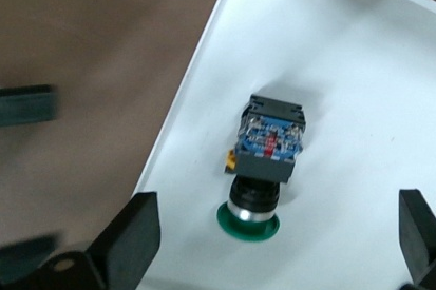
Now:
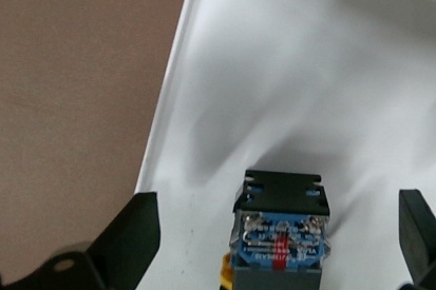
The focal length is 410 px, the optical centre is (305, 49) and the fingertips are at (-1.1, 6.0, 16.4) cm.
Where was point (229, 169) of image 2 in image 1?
[240, 92]
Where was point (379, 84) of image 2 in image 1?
[352, 49]
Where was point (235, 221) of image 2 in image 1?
[243, 121]
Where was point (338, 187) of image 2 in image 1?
[313, 115]
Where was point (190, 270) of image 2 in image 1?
[201, 162]
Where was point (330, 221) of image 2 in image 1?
[305, 135]
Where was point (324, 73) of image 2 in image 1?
[317, 37]
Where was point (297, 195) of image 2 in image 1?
[285, 111]
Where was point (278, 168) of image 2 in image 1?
[273, 96]
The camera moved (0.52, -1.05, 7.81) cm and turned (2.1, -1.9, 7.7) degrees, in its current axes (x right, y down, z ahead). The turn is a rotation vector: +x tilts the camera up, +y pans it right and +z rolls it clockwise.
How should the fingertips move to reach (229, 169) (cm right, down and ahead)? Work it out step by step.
Same point in image 1: (240, 92)
Lens distortion: small
Corrected for the turn = (240, 92) rotated by (-2.1, 1.9, -7.7) degrees = (261, 114)
Disparity in y = 114 - 169 = -55 px
Pixels from centre = 114 - 49 = 65 px
Depth = (focal length * move down - pixels from centre * move ahead) / disparity = (410 * (-1.05) - 65 * 7.81) / (-55) = (-430.5 - 507.65) / (-55) = -938.15 / (-55) = 17.1 cm
Right of the camera = (x - centre x) * depth / focal length = (229 - 305) * 17.1 / 410 = -3.2 cm
Down from the camera = (y - centre y) * depth / focal length = (169 - 49) * 17.1 / 410 = 5.0 cm
Offset = (right, down, depth) - fingertips = (-3.2, 5.0, 17.1) - (-1.1, 6.0, 16.4) = (-2.1, -1.0, 0.7) cm
Between the fingers? maybe
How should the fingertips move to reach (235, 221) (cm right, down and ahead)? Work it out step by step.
Same point in image 1: (243, 121)
Lens distortion: small
Corrected for the turn = (243, 121) rotated by (-2.1, 1.9, -7.7) degrees = (268, 143)
Disparity in y = 143 - 221 = -78 px
Pixels from centre = 143 - 49 = 94 px
Depth = (focal length * move down - pixels from centre * move ahead) / disparity = (410 * (-1.05) - 94 * 7.81) / (-78) = (-430.5 - 734.14) / (-78) = -1164.64 / (-78) = 14.9 cm
Right of the camera = (x - centre x) * depth / focal length = (235 - 305) * 14.9 / 410 = -2.5 cm
Down from the camera = (y - centre y) * depth / focal length = (221 - 49) * 14.9 / 410 = 6.3 cm
Offset = (right, down, depth) - fingertips = (-2.5, 6.3, 14.9) - (-1.1, 6.0, 16.4) = (-1.4, 0.3, -1.5) cm
Between the fingers? yes
